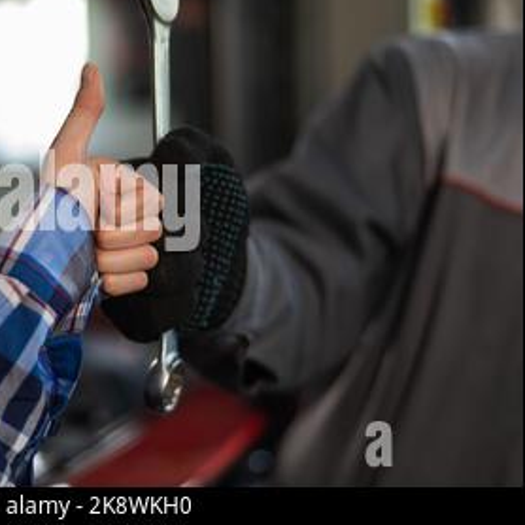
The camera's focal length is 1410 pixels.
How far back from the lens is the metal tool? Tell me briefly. The depth is 29.3in.
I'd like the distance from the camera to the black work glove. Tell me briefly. 30.9in or so.
